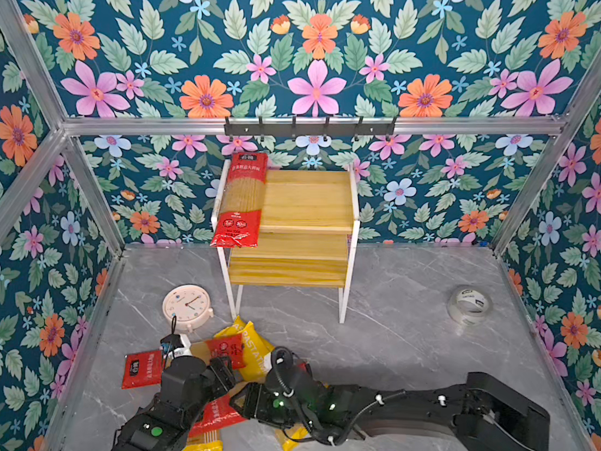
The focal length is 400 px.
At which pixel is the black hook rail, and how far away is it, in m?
(261, 129), 0.936 m
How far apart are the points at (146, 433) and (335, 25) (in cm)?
81.7
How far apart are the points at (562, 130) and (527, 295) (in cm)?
44.5
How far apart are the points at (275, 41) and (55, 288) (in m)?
0.76
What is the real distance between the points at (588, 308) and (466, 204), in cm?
41.2
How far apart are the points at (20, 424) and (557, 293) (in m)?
1.29
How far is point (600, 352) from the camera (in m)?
0.89
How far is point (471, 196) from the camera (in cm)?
113.5
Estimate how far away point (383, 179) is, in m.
1.09
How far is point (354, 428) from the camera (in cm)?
60.8
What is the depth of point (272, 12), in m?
0.77
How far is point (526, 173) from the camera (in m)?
1.07
